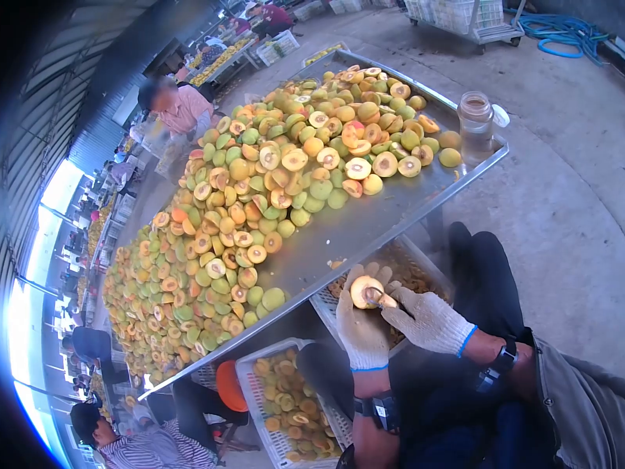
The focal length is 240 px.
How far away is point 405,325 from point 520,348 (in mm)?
195

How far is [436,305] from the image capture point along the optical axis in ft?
1.01

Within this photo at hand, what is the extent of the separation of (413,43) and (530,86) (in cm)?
110.8

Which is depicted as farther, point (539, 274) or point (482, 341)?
point (539, 274)

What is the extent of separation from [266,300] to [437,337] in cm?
49.7

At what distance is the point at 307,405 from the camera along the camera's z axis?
72.0 centimetres

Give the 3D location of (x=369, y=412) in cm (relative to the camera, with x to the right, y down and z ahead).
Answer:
(8.1, 29.4, 30.9)

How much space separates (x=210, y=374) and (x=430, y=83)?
7.552 ft

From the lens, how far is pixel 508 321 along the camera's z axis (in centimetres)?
31.1

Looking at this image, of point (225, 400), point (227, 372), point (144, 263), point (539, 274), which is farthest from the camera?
point (227, 372)

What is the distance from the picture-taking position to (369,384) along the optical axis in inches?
12.86

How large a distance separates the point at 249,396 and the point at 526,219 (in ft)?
4.58

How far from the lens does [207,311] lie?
724mm

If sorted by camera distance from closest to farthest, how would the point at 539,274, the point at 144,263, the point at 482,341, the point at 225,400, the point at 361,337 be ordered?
the point at 482,341
the point at 361,337
the point at 539,274
the point at 144,263
the point at 225,400

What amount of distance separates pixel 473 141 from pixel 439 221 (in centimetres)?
43.4

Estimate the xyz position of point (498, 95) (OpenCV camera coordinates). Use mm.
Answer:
(1089, -891, 956)

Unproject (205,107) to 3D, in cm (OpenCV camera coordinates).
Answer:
(-77.3, -86.0, 137.8)

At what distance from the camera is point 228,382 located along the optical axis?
3.432ft

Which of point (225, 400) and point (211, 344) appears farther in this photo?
point (225, 400)

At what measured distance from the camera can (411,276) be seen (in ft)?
2.68

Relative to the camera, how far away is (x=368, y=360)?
0.34 meters

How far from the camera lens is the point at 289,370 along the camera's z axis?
2.589 ft
